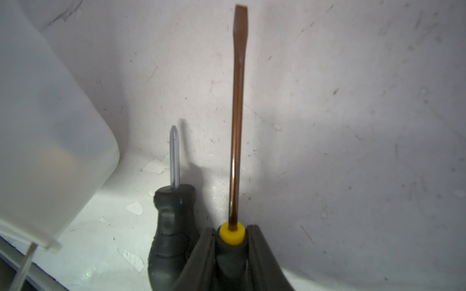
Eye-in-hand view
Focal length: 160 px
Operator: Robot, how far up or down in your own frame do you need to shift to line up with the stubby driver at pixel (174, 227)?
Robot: Up: 0.2cm.
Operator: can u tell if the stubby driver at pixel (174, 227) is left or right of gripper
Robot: Left.
